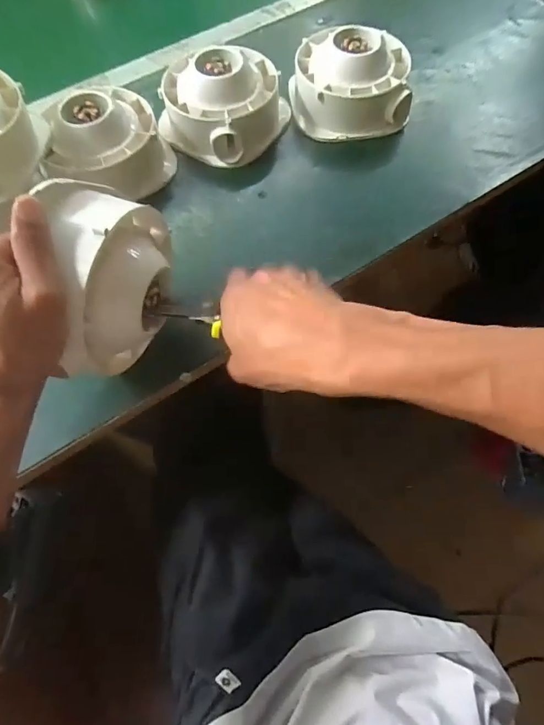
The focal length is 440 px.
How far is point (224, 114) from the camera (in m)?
0.452
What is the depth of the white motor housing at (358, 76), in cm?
50.4
